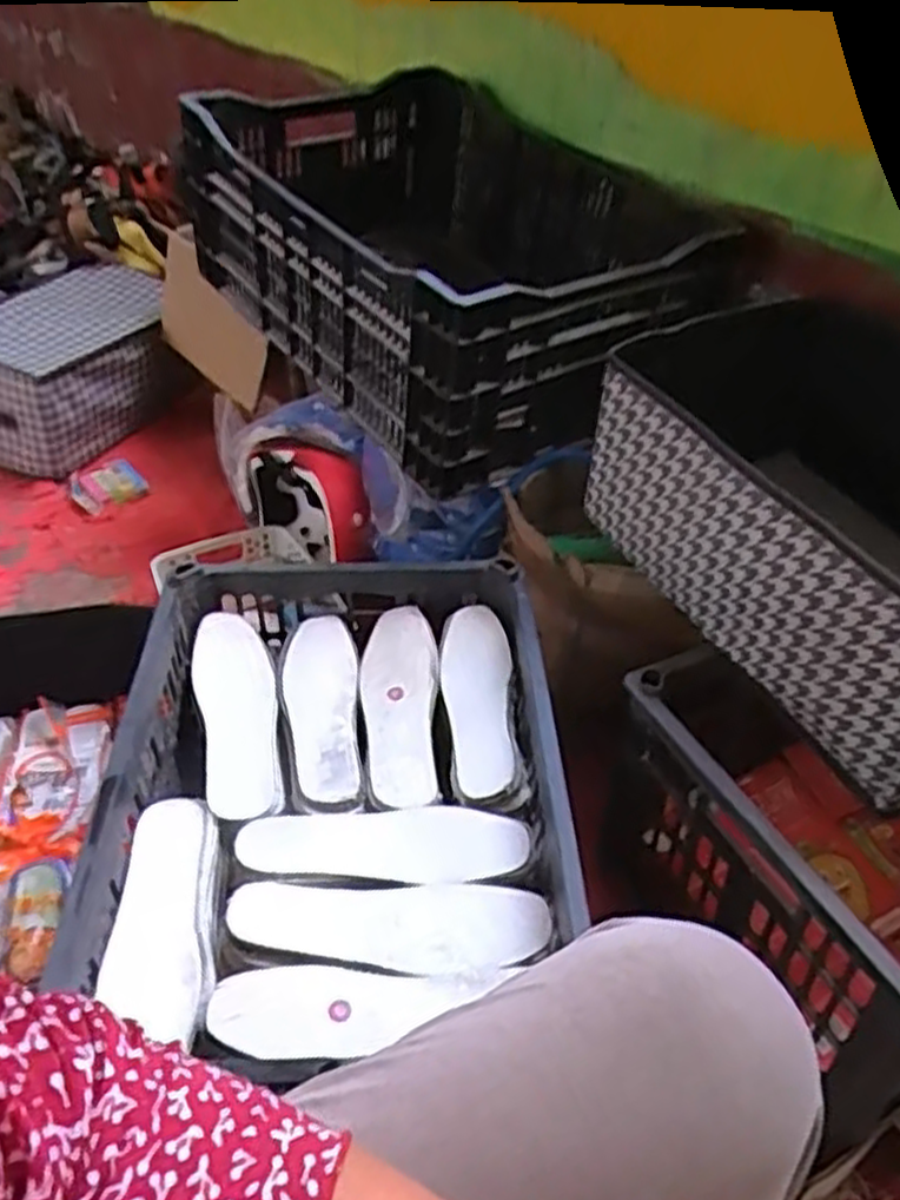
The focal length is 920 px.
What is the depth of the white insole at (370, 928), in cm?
66.2
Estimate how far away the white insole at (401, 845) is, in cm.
71.9
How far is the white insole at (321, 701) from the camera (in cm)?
82.5
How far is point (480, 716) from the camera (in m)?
0.812
